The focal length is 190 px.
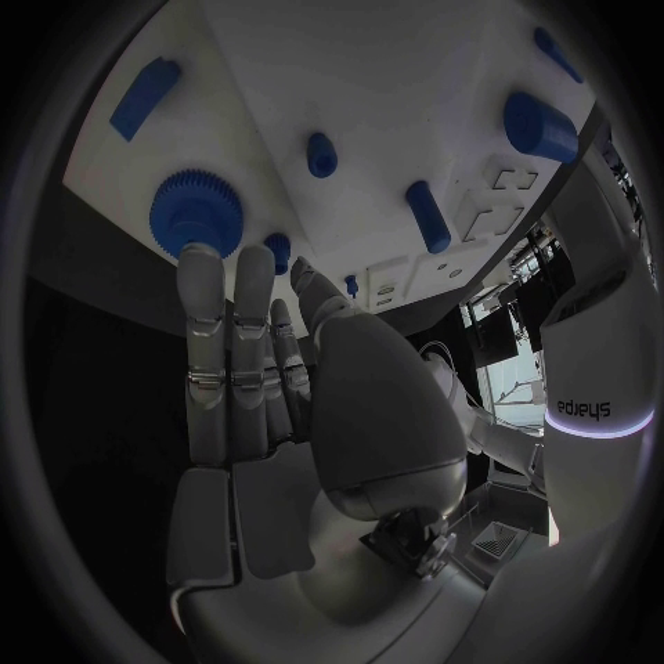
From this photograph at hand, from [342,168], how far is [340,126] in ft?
0.065

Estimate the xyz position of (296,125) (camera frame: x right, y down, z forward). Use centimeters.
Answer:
(-1.2, -7.0, 6.0)

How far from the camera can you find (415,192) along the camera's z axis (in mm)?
96

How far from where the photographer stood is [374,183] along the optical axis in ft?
0.309

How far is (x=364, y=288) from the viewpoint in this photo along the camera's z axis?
0.250 m

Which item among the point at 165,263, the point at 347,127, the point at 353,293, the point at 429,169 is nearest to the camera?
the point at 347,127

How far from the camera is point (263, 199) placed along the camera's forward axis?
10.4 centimetres

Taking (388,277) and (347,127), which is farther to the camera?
(388,277)

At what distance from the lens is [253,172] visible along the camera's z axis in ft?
0.282

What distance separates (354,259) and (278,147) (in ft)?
0.430

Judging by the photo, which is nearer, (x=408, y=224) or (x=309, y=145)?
(x=309, y=145)

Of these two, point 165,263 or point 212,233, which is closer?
point 212,233

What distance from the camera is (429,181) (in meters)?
0.095

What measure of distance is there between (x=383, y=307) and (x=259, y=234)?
0.246 m

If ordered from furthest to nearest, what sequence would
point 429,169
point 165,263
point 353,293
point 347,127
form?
1. point 353,293
2. point 165,263
3. point 429,169
4. point 347,127

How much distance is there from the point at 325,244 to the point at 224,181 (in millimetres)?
77

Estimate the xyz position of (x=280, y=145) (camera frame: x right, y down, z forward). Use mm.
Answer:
(-20, -66, 66)

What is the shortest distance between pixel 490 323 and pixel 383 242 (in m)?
1.620

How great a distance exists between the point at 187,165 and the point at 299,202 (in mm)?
66

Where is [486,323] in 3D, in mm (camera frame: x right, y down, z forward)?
(1331, -53, 1217)

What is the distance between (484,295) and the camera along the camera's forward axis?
1259 millimetres

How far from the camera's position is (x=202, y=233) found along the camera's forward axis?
0.287ft

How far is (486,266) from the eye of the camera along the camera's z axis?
0.263 m
